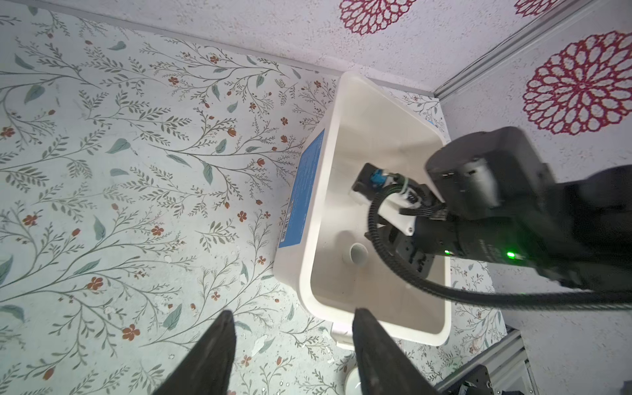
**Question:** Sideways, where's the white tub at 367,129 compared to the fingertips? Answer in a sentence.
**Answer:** Centering the tool tip on the white tub at 367,129 calls for a sideways translation of 0.138 metres to the right.

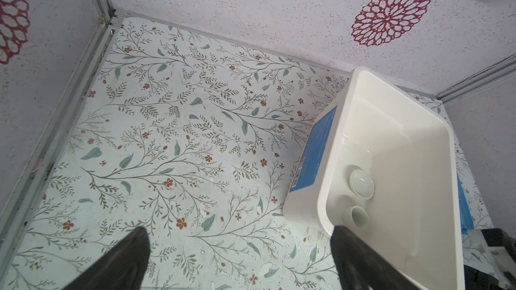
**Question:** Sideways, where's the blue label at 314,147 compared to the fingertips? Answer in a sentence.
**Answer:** Centering the tool tip on the blue label at 314,147 calls for a sideways translation of 0.158 metres to the right.

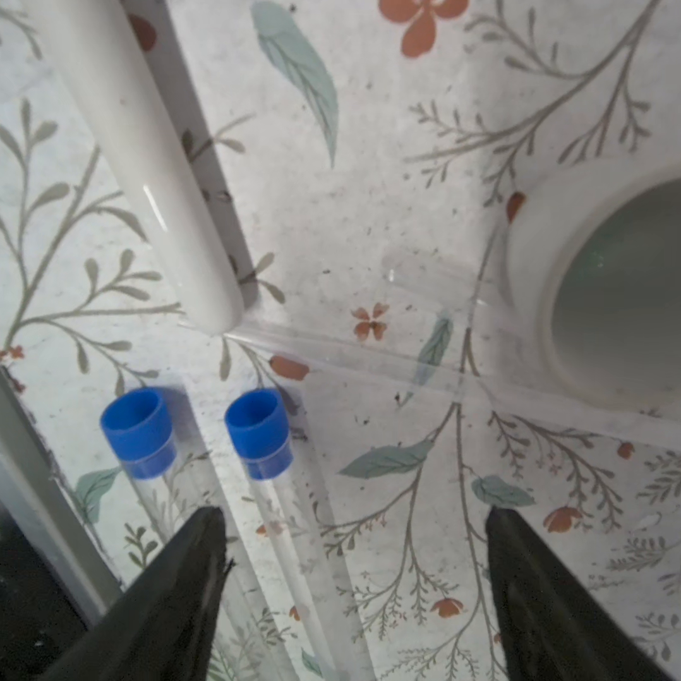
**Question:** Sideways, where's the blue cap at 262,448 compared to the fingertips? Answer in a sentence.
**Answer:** Centering the tool tip on the blue cap at 262,448 calls for a sideways translation of 0.023 metres to the left.

